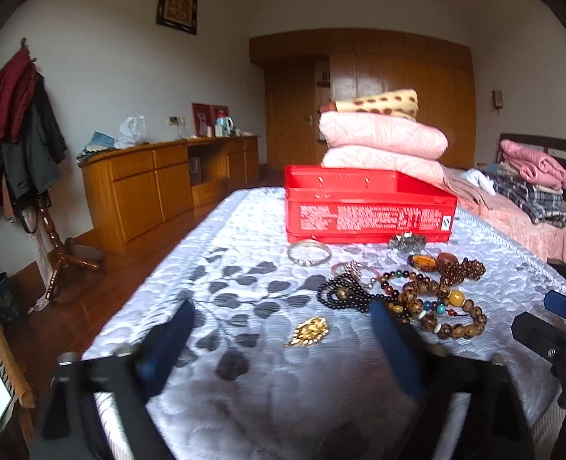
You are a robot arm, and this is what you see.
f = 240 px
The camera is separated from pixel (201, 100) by 96.5 inches.
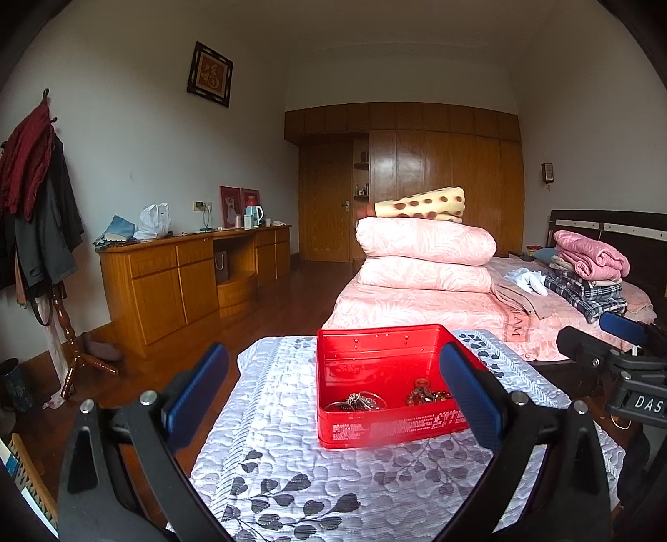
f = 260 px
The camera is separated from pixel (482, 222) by 125.1 inches.
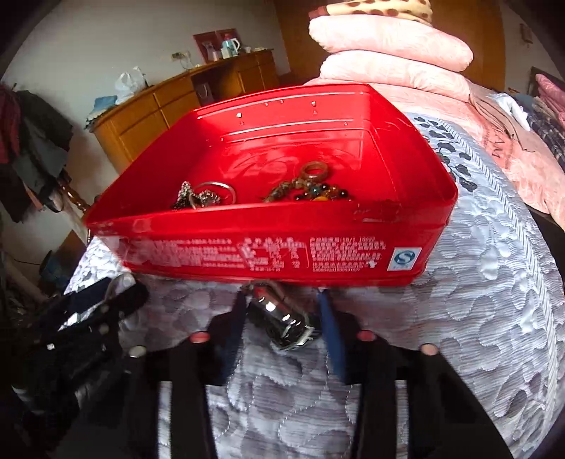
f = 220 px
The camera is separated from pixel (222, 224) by 3.7 inches.
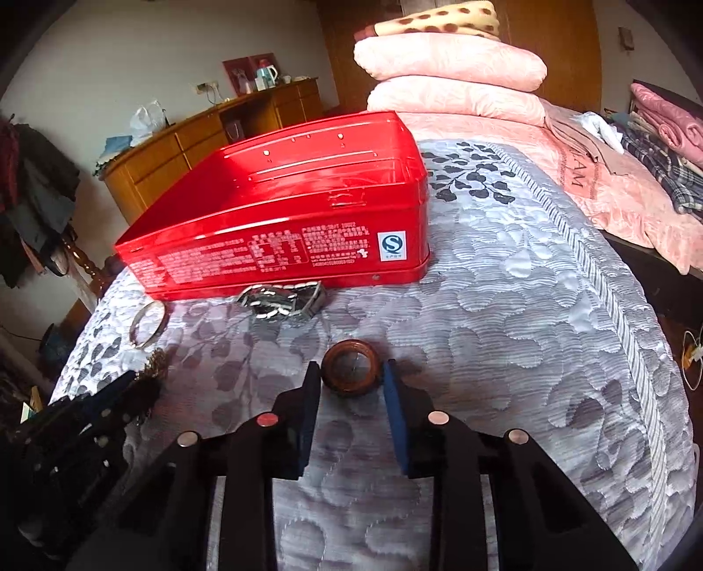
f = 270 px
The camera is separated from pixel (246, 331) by 6.4 inches.
